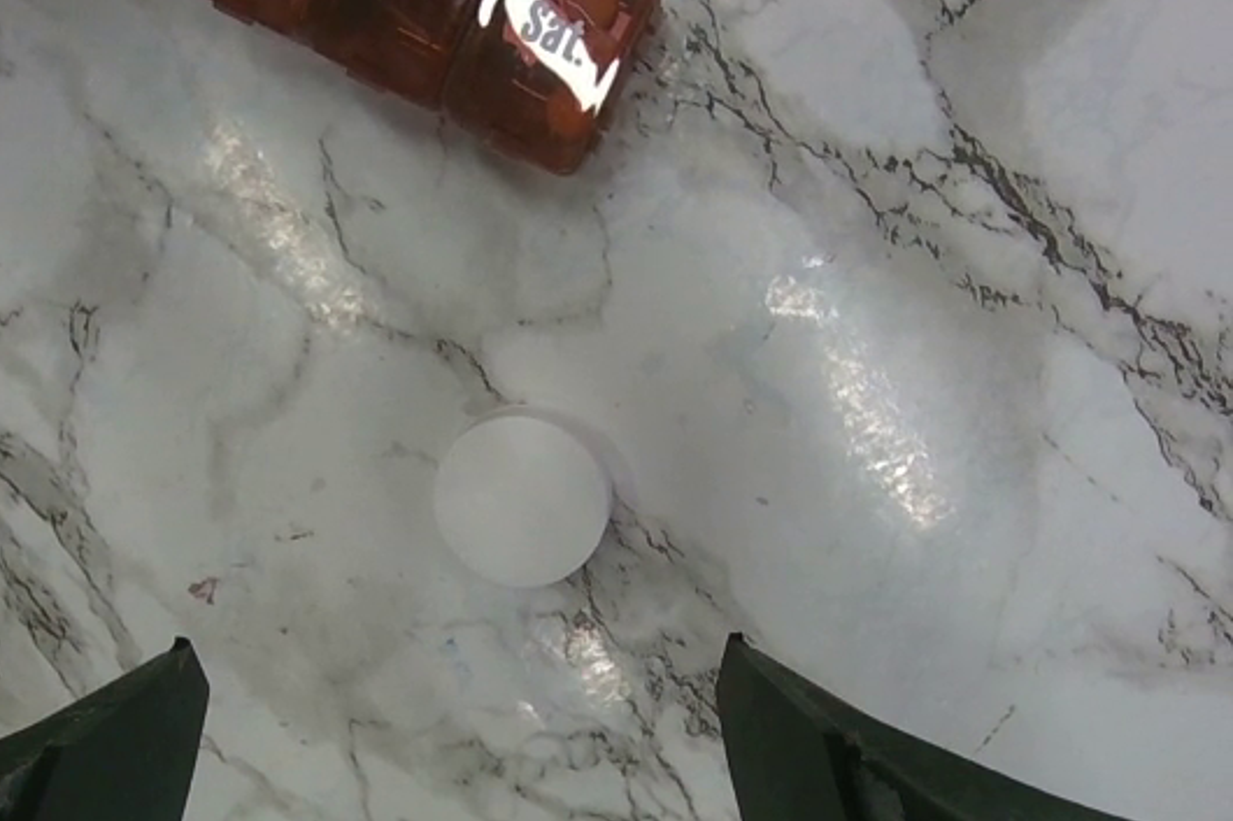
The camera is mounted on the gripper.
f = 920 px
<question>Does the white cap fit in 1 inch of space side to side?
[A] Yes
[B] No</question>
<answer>[B]</answer>
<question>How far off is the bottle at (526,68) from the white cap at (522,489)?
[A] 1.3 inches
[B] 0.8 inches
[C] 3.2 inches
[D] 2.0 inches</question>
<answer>[C]</answer>
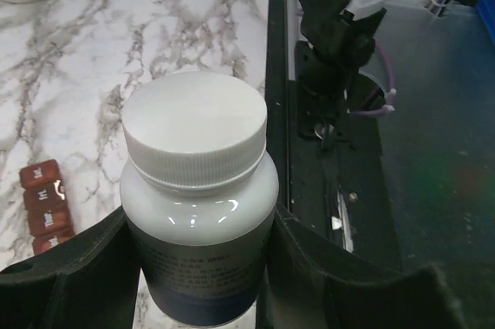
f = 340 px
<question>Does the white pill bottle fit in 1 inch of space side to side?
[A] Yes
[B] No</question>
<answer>[B]</answer>
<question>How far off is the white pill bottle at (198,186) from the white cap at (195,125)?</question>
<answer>0.6 inches</answer>
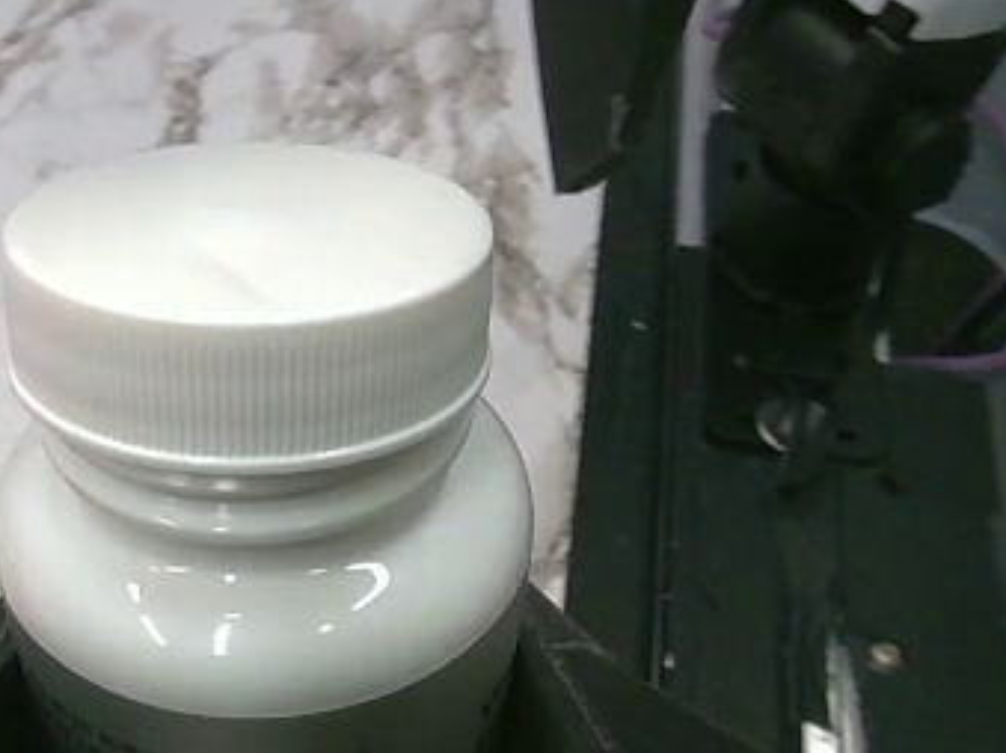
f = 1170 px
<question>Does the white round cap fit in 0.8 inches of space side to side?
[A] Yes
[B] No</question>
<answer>[B]</answer>
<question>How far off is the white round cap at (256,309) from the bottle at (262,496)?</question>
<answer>0.6 inches</answer>
